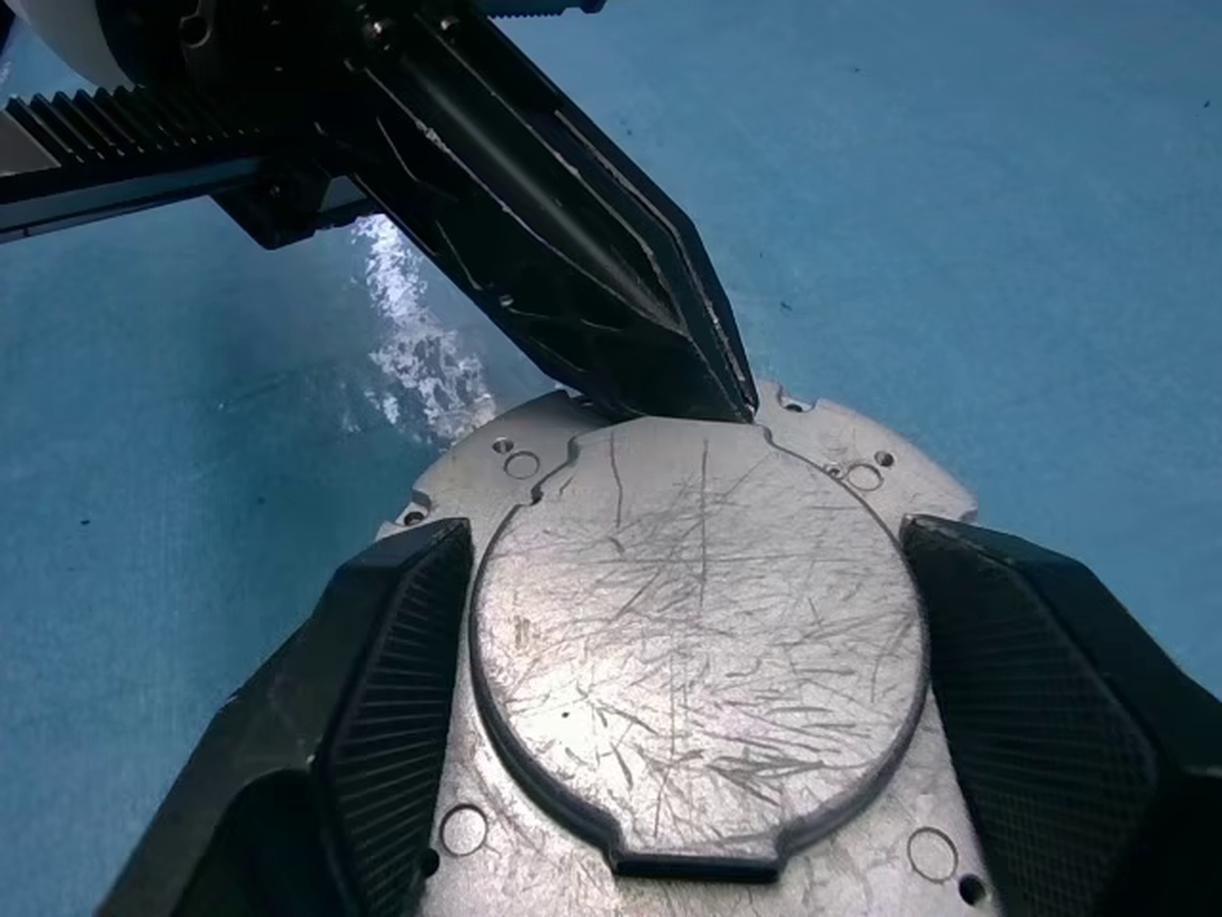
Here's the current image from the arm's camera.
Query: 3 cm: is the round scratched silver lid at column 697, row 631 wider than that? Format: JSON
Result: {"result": true}
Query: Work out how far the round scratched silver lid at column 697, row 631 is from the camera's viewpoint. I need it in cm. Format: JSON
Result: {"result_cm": 9.0}
